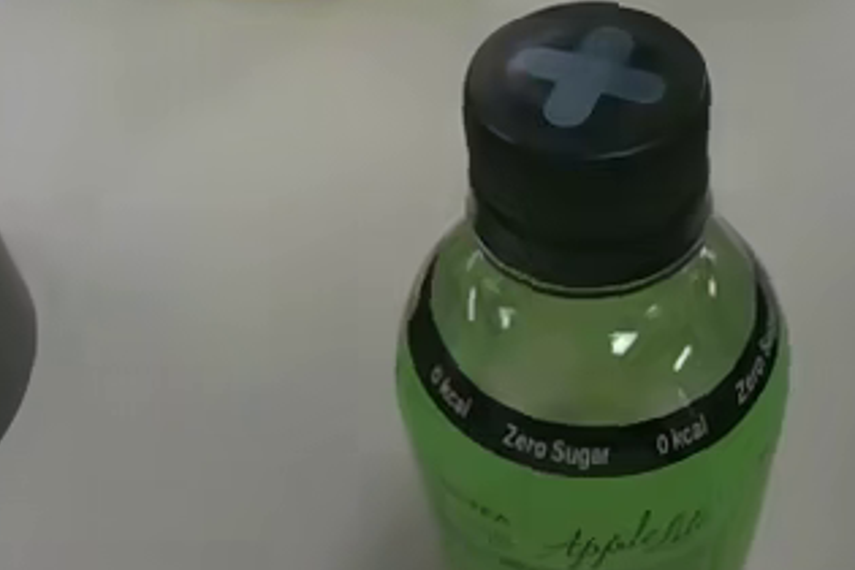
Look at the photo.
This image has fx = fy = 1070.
Would pulling the black cap @ (574,145) to the left bring it closer to the centre of the photo?
Yes.

Pushing the bottle @ (590,405) rightward: does that bring it nearer the image centre?
No.

